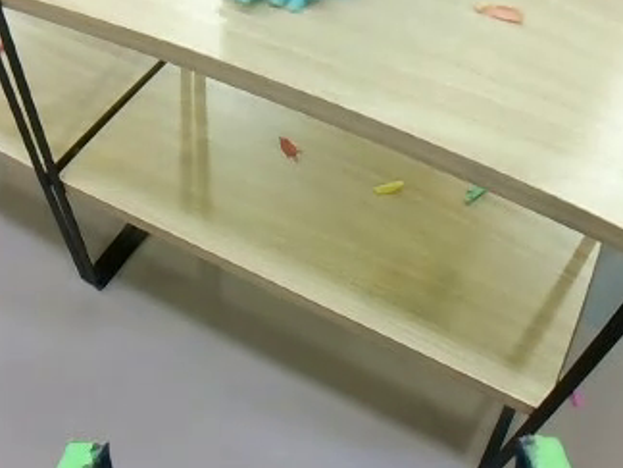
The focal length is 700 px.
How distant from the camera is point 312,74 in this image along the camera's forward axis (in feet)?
1.087

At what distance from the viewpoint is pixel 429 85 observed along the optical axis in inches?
13.04

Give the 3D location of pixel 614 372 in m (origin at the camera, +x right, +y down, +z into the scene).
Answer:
(0.297, 0.132, 0.624)

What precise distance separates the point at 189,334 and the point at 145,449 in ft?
0.384

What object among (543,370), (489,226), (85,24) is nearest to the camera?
(85,24)

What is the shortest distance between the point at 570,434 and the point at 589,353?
0.902ft

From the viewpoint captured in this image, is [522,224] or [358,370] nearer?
[522,224]

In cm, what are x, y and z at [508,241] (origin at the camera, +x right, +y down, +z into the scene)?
(14.7, 0.5, 50.4)

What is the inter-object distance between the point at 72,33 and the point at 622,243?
1.773ft

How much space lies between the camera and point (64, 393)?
1.908 feet

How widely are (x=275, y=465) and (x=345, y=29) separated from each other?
36.6cm

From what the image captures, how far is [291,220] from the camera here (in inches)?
19.85

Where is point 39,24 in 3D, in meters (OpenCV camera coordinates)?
(-0.271, -0.214, 0.639)

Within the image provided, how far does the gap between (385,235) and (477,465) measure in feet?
0.746

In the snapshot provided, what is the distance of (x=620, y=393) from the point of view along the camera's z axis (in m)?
0.611

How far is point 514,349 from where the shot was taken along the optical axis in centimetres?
45.1

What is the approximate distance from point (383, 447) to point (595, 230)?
0.337 metres

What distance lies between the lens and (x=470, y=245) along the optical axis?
0.499 m

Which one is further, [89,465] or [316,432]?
[316,432]

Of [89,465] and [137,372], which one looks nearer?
[89,465]

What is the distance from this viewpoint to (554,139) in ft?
1.034

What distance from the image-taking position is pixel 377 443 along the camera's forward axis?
0.573m

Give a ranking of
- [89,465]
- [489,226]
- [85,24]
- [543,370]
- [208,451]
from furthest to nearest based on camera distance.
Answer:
[208,451], [489,226], [543,370], [85,24], [89,465]
